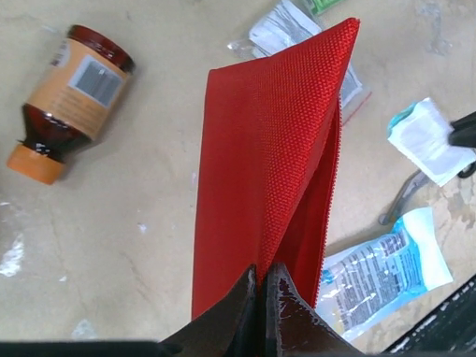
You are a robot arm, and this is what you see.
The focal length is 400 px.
1. Along its longest axis, how long is the brown bottle at (x=66, y=107)? Reply in plain English.
close to 9.7 centimetres
2. What is the depth value of the white plastic packet at (x=378, y=275)? Reply in plain English.
37.3 centimetres from the camera.
